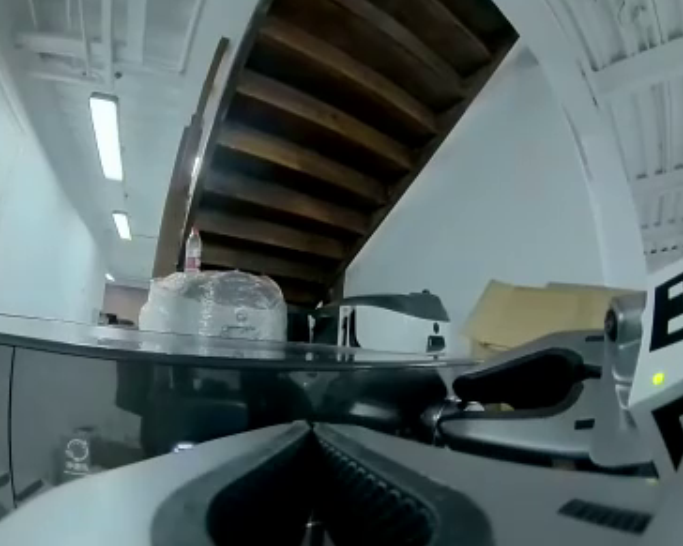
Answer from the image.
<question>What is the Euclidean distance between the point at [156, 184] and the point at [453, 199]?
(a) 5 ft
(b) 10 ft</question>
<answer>(b)</answer>
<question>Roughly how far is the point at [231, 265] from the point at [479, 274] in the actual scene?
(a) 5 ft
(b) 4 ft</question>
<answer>(a)</answer>
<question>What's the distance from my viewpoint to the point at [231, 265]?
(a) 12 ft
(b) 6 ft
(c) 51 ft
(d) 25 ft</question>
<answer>(b)</answer>
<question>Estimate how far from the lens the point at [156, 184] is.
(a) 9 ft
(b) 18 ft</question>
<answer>(a)</answer>
